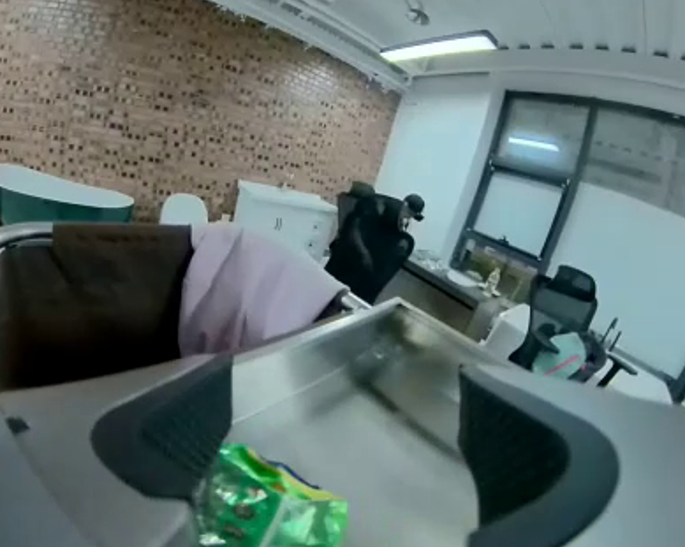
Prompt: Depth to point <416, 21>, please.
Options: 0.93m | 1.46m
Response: 1.46m

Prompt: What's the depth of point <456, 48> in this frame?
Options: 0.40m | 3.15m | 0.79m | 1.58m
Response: 1.58m

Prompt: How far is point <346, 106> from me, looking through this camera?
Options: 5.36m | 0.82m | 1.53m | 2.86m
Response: 2.86m

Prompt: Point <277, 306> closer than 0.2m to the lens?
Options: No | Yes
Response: No

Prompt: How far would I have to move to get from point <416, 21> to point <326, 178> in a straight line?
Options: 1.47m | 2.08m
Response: 2.08m

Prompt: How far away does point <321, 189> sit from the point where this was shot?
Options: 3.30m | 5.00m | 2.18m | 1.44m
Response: 3.30m

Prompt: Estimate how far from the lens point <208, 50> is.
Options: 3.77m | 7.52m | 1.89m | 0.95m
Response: 1.89m

